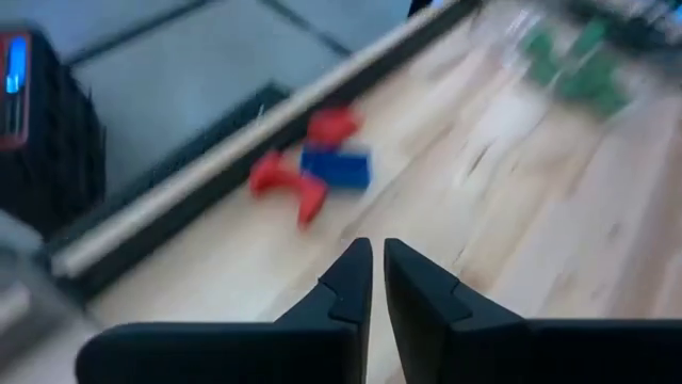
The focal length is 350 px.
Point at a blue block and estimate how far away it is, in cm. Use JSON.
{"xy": [339, 166], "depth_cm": 32.0}
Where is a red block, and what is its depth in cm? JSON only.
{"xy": [271, 176], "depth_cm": 29.4}
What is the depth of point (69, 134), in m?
0.994
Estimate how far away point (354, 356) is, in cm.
5.1
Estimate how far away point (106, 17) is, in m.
1.576
